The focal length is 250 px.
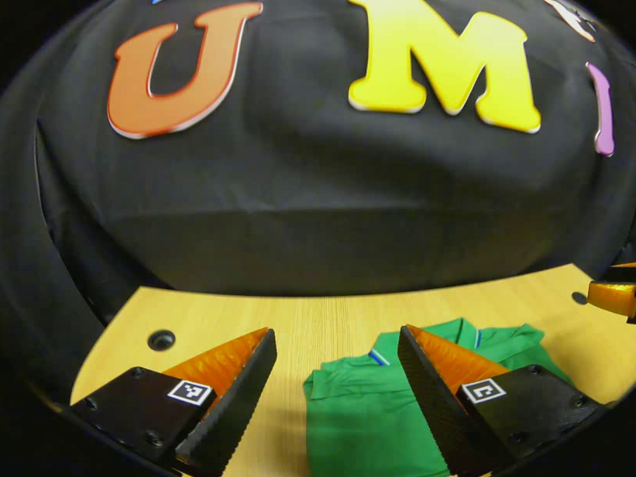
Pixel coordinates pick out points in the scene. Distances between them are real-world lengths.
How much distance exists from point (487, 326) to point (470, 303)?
6.6 centimetres

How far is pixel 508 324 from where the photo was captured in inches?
11.74

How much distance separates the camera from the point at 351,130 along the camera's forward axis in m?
0.303

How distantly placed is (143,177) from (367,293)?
0.457 meters

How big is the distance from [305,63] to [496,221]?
426mm

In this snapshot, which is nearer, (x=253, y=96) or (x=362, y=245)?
(x=253, y=96)

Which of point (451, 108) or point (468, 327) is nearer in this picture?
point (451, 108)

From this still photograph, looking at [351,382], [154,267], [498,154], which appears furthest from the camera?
[154,267]

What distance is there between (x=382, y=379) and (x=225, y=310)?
0.921ft

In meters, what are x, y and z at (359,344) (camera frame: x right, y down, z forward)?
(0.055, 0.172, 0.322)

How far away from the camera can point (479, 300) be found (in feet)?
1.208

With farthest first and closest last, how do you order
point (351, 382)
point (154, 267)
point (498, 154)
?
1. point (154, 267)
2. point (498, 154)
3. point (351, 382)

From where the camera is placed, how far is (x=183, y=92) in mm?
272

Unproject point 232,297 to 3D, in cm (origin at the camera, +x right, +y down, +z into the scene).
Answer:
(-15.9, 12.3, 42.4)

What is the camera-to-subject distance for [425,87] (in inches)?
10.44

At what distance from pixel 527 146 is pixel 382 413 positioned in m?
0.504

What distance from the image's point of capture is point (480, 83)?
0.796ft

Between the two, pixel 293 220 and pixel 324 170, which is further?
pixel 293 220

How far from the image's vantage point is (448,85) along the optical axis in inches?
10.04

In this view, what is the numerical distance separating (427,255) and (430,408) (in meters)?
0.354

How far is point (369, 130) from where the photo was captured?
0.301 m

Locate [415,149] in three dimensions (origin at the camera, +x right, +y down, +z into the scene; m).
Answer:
(0.135, -0.143, 0.307)

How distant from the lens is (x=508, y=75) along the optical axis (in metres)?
0.222
